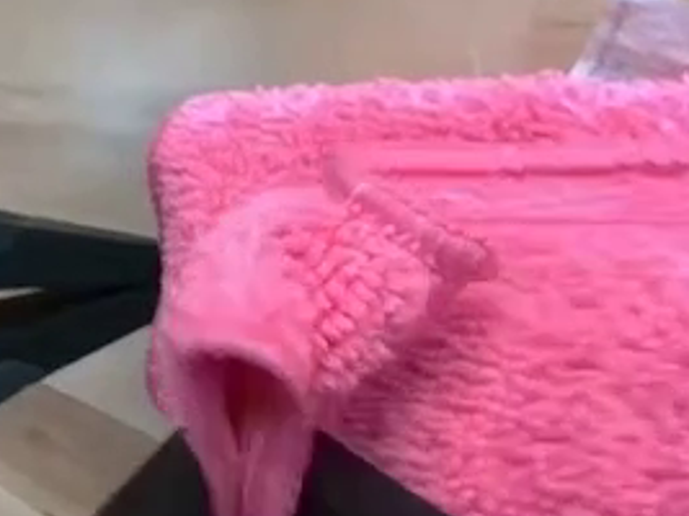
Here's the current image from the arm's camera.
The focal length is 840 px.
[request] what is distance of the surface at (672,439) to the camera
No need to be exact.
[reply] Roughly 11 centimetres from the viewpoint.
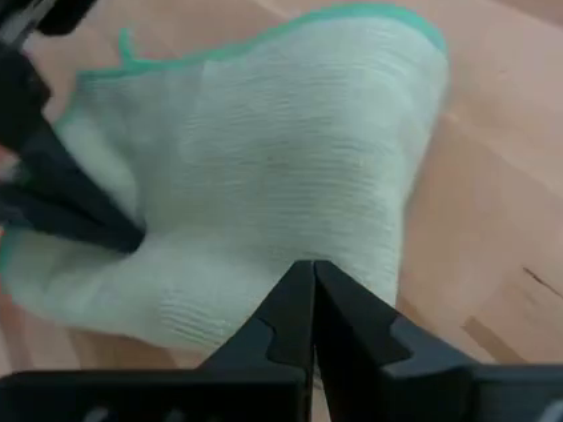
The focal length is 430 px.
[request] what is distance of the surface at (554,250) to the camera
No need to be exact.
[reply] Roughly 12 centimetres from the viewpoint.
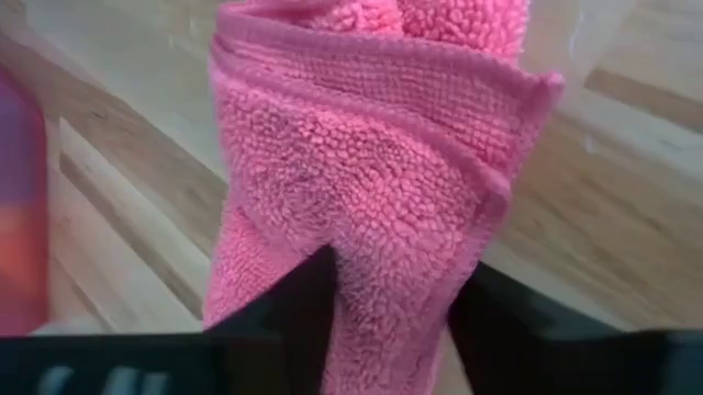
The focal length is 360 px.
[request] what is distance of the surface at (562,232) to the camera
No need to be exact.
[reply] Roughly 8 centimetres from the viewpoint.
